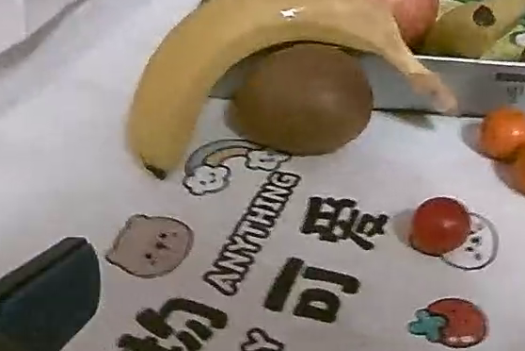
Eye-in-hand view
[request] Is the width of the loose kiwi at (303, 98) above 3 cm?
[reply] yes
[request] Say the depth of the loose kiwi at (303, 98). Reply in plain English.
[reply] Its depth is about 33.5 cm.
